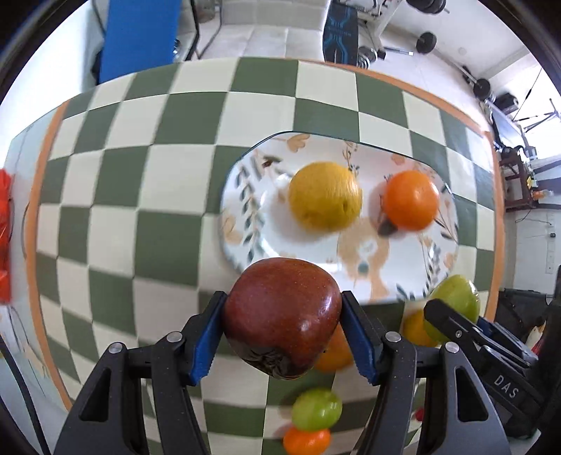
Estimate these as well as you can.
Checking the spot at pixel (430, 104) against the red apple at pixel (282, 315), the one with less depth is the red apple at pixel (282, 315).
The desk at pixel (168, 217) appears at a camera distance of 7.9 inches.
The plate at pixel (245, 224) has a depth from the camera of 7.6 inches.
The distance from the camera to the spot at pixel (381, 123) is 9.0 inches.
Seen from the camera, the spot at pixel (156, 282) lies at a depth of 7.8 inches.
